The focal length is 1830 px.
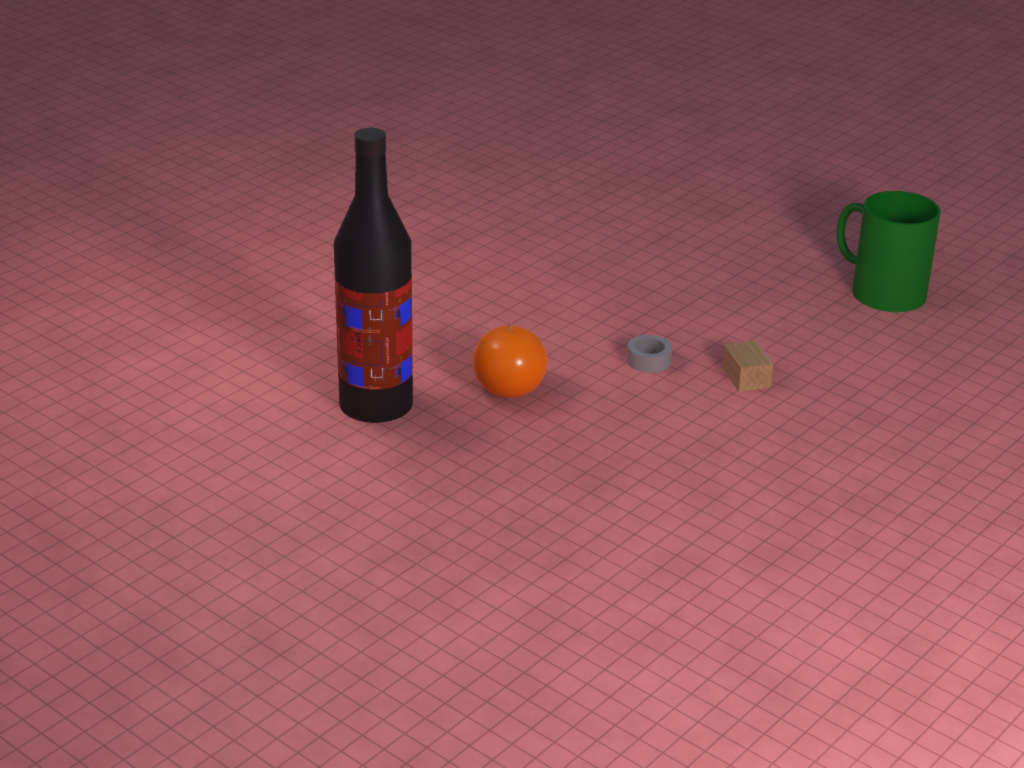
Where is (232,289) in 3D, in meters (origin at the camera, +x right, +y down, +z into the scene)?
(-0.318, -0.108, 2.084)

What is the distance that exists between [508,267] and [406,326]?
1.141 ft

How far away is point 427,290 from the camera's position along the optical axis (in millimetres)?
2091

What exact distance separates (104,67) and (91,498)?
3.513 ft

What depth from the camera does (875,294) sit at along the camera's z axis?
6.782ft

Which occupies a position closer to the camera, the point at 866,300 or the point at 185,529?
the point at 185,529

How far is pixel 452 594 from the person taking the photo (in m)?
1.62

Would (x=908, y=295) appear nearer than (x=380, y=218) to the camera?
No

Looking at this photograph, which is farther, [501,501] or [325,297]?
[325,297]

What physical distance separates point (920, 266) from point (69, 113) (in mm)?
1171

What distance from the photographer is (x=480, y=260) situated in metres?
2.15

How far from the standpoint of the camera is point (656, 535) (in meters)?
1.70

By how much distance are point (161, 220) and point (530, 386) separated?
1.971 ft

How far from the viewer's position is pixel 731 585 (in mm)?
1643

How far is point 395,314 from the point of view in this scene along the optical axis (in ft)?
5.90

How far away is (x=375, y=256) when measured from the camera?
1.76 metres

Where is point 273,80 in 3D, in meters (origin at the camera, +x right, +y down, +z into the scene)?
(-0.339, -0.431, 2.600)
